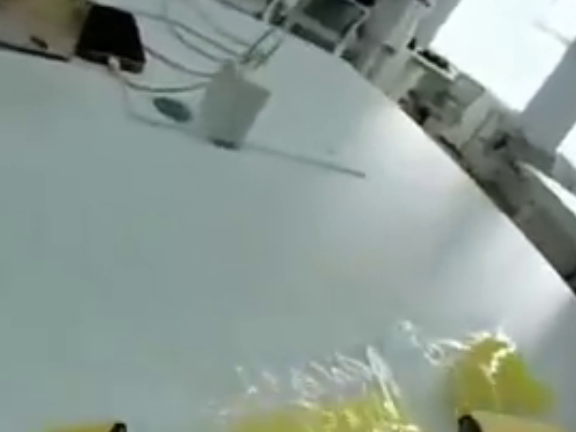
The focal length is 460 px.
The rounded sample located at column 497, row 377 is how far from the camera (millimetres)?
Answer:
About 268 millimetres from the camera.
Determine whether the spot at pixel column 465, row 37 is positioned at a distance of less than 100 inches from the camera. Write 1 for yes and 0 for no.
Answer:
0
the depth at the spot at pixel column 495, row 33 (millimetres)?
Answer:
4821 millimetres, roughly.
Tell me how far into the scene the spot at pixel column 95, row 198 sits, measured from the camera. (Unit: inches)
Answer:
10.1 inches from the camera.
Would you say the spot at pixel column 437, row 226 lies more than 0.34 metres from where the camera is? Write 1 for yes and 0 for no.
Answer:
1
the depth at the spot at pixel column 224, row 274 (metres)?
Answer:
About 0.271 metres from the camera.
